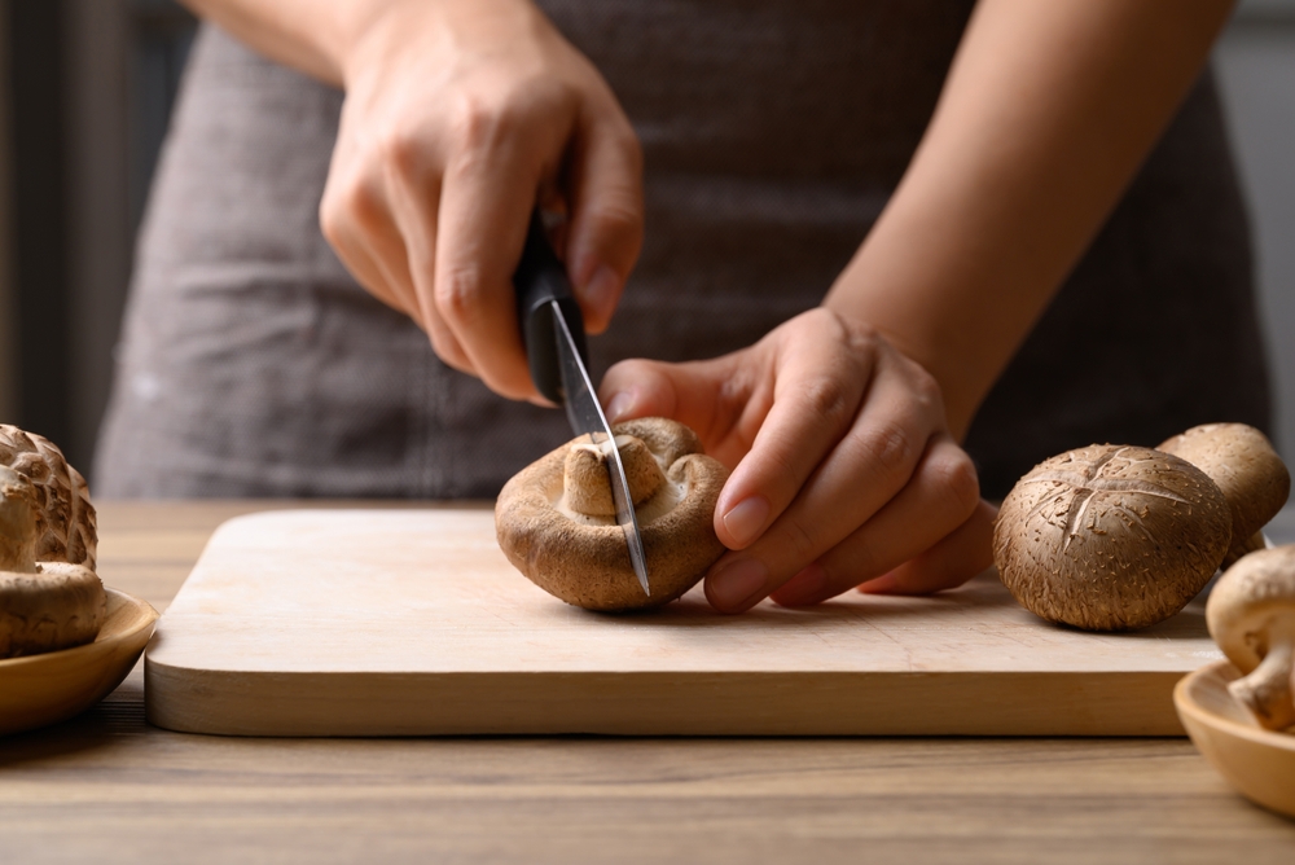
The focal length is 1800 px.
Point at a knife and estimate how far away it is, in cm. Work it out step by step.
Location: (570, 368)
Endpoints: (531, 215), (650, 596)
Apparent span = sqrt((650 - 531)^2 + (596 - 215)^2) = 399 px
Real span ≈ 12.6 cm
Distance = focal length * real span / apparent span = 1800 * 12.6 / 399 = 56.8 cm
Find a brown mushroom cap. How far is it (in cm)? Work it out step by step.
Location: (588, 530)
Endpoints: (500, 545), (723, 486)
Apparent span = sqrt((723 - 500)^2 + (545 - 486)^2) = 231 px
Real span ≈ 6.5 cm
Distance = focal length * real span / apparent span = 1800 * 6.5 / 231 = 50.6 cm
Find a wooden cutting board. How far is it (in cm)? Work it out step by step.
Location: (611, 672)
Endpoints: (161, 626), (1217, 657)
Apparent span = sqrt((1217 - 161)^2 + (657 - 626)^2) = 1056 px
Real span ≈ 27.0 cm
Distance = focal length * real span / apparent span = 1800 * 27.0 / 1056 = 46.0 cm
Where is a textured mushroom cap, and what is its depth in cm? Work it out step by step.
Location: (1110, 538)
Endpoints: (993, 553), (1229, 519)
Apparent span = sqrt((1229 - 993)^2 + (553 - 519)^2) = 238 px
Real span ≈ 6.3 cm
Distance = focal length * real span / apparent span = 1800 * 6.3 / 238 = 47.6 cm
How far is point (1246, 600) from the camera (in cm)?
39.8
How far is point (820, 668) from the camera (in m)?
0.450
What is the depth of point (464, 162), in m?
0.582
